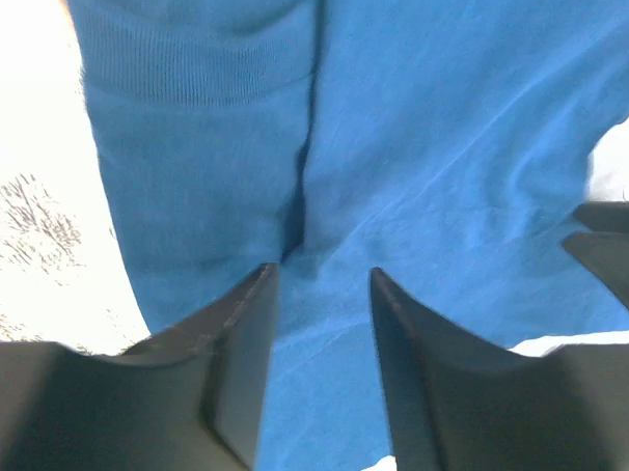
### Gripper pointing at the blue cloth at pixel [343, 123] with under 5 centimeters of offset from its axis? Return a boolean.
true

